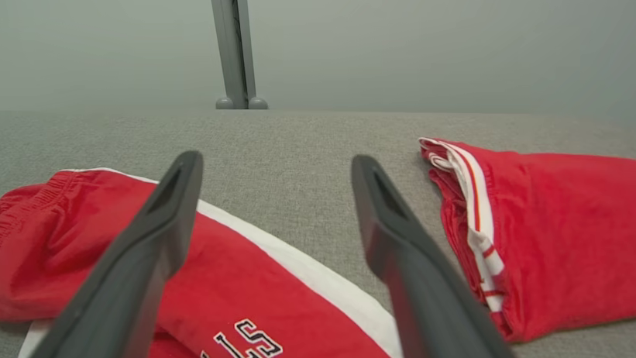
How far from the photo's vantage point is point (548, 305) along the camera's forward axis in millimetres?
238

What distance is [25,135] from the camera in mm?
425

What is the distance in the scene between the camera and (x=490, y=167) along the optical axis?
295mm

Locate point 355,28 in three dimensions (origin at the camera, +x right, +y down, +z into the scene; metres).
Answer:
(0.065, -0.268, 0.661)

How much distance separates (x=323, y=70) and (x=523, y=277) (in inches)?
21.78

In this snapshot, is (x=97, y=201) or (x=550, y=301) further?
(x=97, y=201)

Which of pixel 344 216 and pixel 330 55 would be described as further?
pixel 330 55

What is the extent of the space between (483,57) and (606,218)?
47.8 centimetres

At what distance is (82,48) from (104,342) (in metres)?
0.848

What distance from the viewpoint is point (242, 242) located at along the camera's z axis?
0.237m

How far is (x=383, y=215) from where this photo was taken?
0.086 metres

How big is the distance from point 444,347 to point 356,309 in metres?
0.160

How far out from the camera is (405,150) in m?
0.388

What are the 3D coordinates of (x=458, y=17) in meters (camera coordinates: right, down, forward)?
(0.235, -0.272, 0.638)

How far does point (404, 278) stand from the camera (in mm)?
77

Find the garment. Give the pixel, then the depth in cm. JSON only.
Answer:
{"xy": [50, 248], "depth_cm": 23.1}

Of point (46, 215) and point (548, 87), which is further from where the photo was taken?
point (548, 87)

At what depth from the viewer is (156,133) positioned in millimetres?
422
